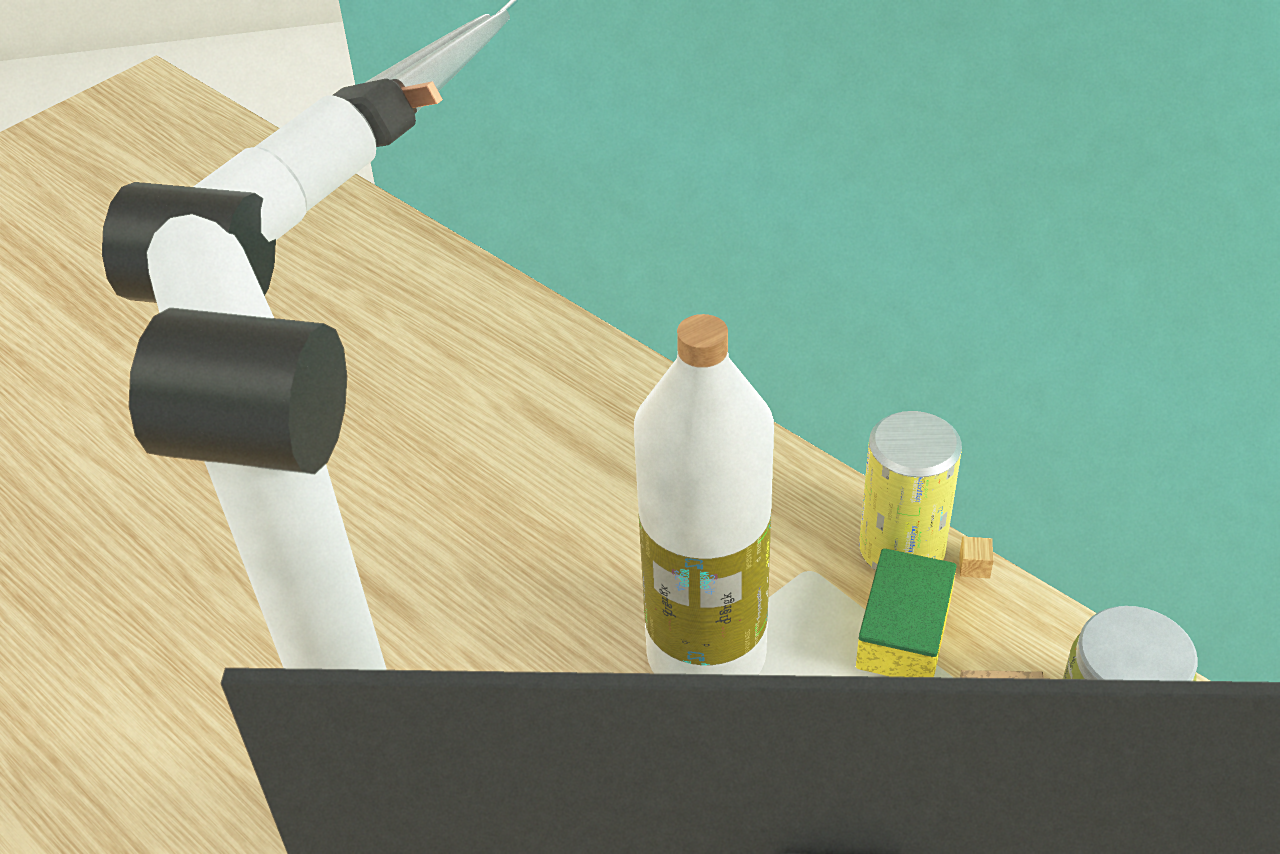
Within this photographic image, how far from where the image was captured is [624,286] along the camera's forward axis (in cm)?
182.4

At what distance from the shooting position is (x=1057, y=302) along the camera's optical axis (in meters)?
1.35

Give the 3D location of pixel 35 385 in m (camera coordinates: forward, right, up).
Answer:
(1.356, -0.537, 0.037)

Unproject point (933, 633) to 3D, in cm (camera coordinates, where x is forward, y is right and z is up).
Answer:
(107.5, 20.7, -14.5)

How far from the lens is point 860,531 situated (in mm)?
1172

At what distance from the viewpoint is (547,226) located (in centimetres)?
187.0

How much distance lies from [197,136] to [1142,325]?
3.220 feet

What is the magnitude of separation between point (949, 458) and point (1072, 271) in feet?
1.07

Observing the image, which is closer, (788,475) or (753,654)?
(753,654)

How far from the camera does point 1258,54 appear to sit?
3.578ft

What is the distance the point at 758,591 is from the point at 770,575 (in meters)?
0.14

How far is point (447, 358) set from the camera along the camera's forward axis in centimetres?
136.0

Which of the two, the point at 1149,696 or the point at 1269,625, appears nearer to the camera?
the point at 1149,696

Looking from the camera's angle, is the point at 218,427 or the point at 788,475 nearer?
the point at 218,427

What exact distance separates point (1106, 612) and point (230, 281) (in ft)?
1.98

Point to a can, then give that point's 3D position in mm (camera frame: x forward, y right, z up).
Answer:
(909, 486), at (1085, 191, -42)

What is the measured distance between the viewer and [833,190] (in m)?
1.48

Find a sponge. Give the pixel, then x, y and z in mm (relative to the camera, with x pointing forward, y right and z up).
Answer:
[905,615], at (1087, 189, -134)

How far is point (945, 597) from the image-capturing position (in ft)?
3.60
